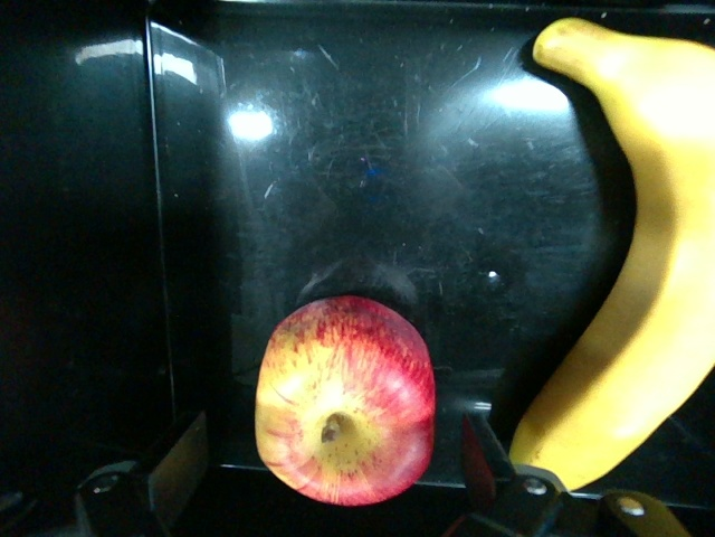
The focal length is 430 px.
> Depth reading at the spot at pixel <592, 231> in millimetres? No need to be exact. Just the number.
183
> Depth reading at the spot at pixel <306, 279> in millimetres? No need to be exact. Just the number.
197
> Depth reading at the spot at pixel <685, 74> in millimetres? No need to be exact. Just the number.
140
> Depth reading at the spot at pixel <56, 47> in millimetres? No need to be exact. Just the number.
133
